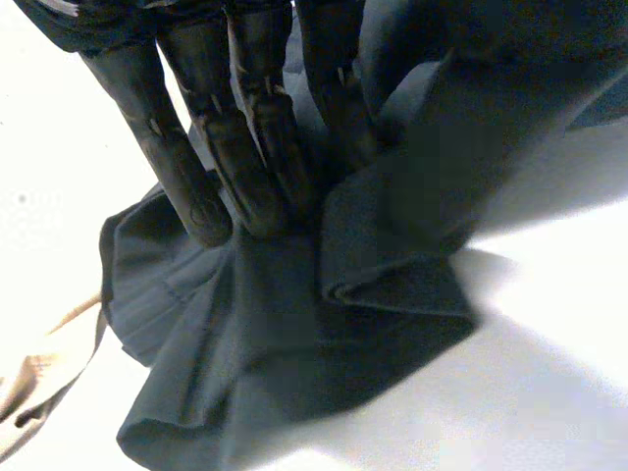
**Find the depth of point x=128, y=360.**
That's 20.5cm.

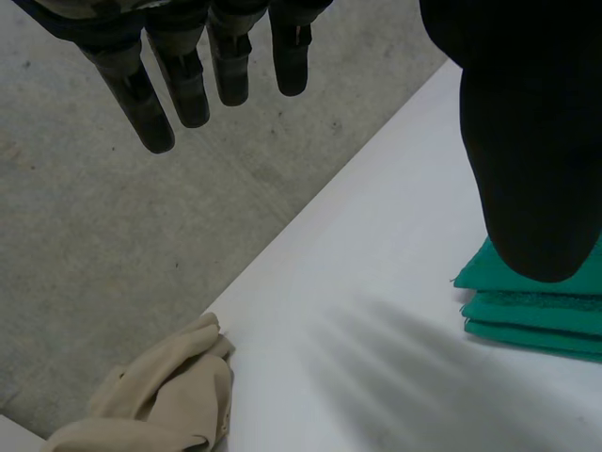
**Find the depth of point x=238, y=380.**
That's 41.0cm.

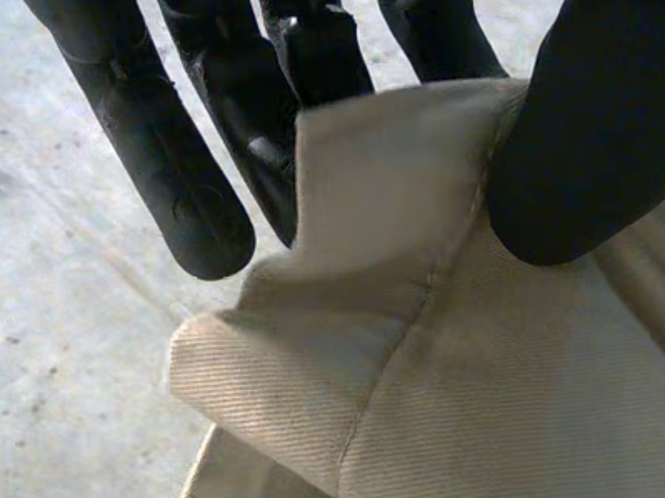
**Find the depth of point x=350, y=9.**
That's 104.0cm.

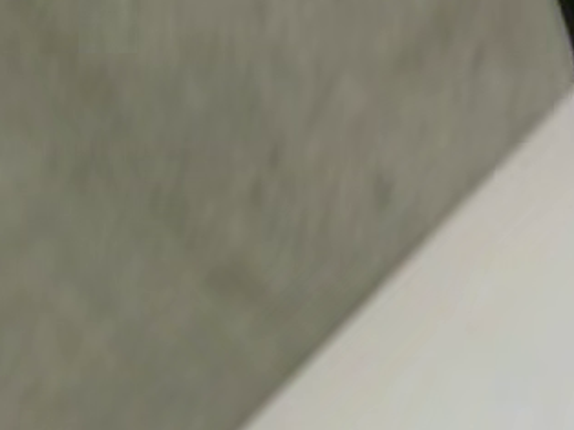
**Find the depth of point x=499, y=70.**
That's 81.6cm.

